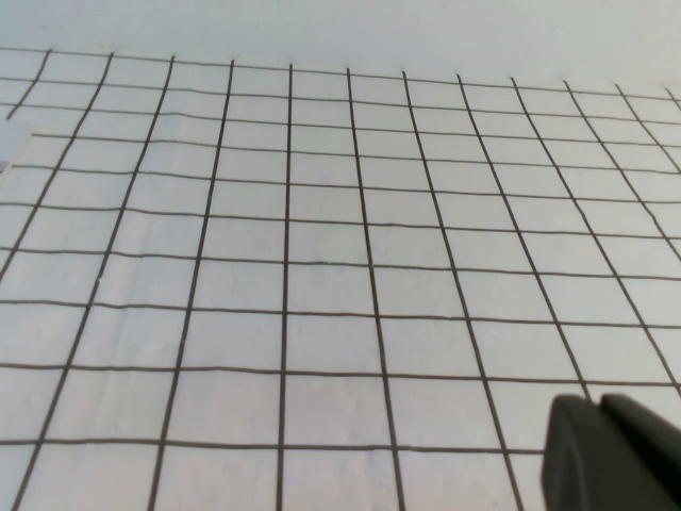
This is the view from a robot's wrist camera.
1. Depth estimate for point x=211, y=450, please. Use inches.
10.8 inches.
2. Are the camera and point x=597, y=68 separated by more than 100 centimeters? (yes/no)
No.
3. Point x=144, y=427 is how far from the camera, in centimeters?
28.0 centimeters.
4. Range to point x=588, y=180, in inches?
19.1 inches.
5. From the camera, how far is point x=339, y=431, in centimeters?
29.1 centimeters.
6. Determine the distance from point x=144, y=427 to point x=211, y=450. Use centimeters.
3.1 centimeters.
